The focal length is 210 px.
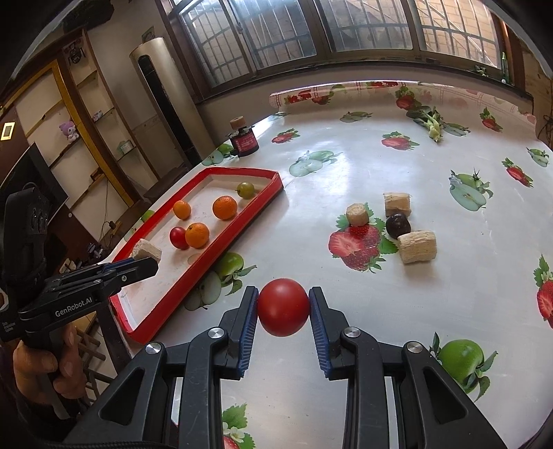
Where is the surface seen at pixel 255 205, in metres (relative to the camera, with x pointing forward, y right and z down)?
(0.277, -0.035, -0.043)

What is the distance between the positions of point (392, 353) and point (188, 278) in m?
0.214

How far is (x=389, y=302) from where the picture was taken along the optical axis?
0.164 metres

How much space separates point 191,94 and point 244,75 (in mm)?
625

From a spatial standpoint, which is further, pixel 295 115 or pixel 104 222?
pixel 104 222

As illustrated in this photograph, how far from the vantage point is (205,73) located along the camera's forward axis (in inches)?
63.11

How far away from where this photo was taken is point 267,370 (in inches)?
6.12

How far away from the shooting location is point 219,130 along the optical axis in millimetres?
1942

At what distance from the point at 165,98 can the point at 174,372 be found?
6.898 feet

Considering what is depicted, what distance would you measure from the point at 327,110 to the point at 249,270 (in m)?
0.555

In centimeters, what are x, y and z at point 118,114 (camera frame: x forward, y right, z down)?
(125.3, -148.6, -112.3)

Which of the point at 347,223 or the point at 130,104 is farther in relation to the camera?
the point at 130,104

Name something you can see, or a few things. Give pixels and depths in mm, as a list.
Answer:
- tablecloth (345, 172): 307 mm
- tray (221, 238): 245 mm
- dark plum (397, 225): 193 mm
- red tomato (283, 307): 104 mm

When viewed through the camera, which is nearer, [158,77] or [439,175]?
[439,175]

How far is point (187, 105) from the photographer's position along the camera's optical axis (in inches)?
61.58

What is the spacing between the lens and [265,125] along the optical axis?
0.585 metres

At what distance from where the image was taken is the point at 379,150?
328 mm

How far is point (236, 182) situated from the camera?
0.380m
